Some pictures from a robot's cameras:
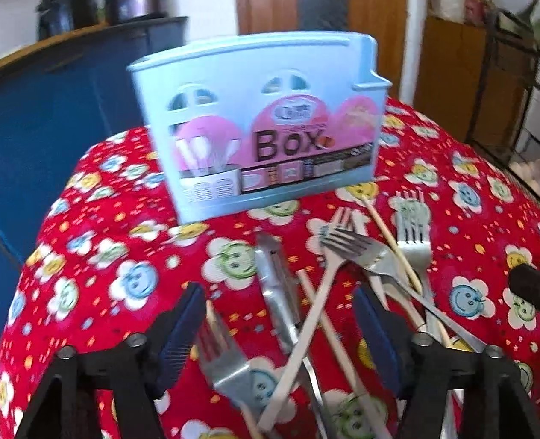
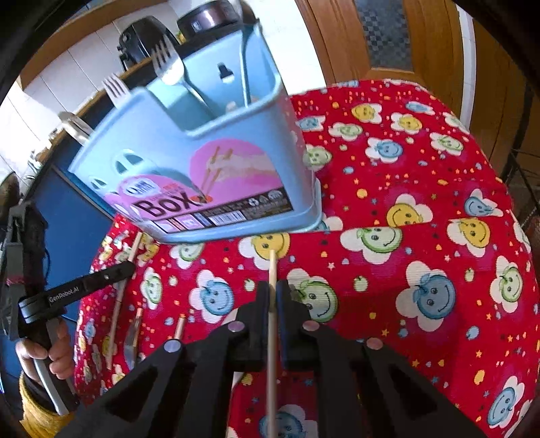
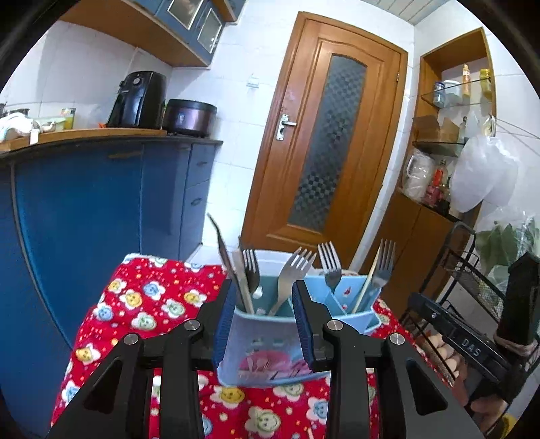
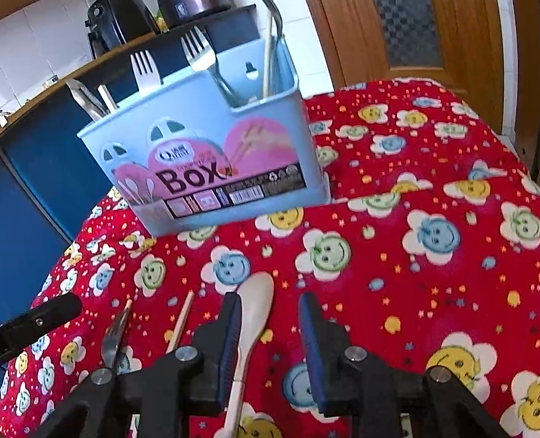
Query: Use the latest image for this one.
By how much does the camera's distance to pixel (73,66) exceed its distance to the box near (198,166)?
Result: about 67.1 cm
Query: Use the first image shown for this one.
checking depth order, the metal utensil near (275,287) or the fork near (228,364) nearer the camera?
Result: the fork
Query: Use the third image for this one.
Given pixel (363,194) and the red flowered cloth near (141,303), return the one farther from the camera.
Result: pixel (363,194)
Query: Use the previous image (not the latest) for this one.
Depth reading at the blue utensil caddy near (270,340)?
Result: about 16.5 cm
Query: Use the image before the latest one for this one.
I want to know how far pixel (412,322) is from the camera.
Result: about 41.8 cm
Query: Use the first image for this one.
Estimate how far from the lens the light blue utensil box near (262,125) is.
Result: about 16.9 cm
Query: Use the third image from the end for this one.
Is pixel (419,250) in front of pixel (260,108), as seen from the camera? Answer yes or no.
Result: no
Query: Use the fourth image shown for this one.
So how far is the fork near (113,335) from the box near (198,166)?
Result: about 15.3 cm
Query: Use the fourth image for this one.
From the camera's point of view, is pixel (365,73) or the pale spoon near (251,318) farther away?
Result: pixel (365,73)
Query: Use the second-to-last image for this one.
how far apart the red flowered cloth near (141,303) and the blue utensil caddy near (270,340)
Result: about 23.2 cm
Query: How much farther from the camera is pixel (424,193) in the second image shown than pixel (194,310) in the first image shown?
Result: 3.1 cm
